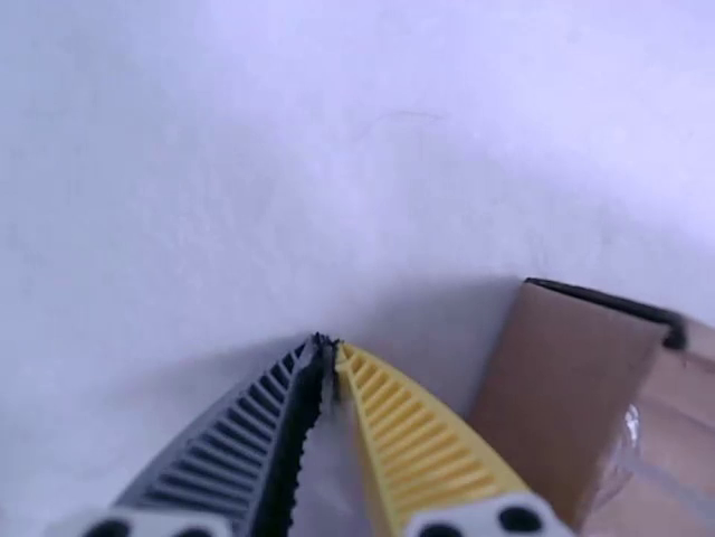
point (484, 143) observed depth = 5.7 inches
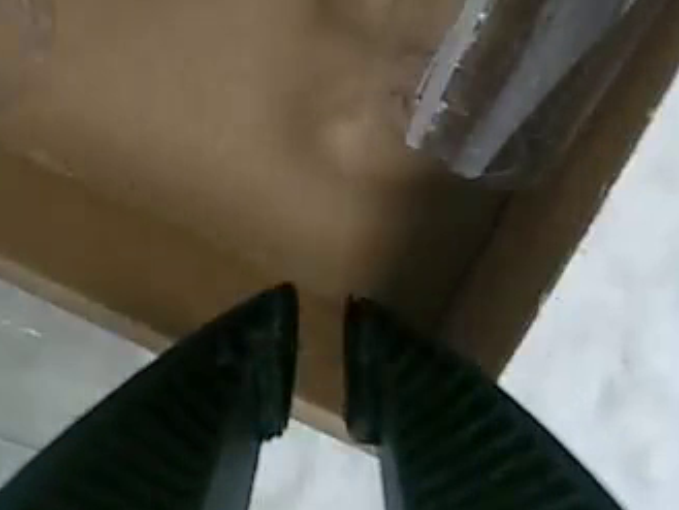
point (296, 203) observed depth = 8.4 inches
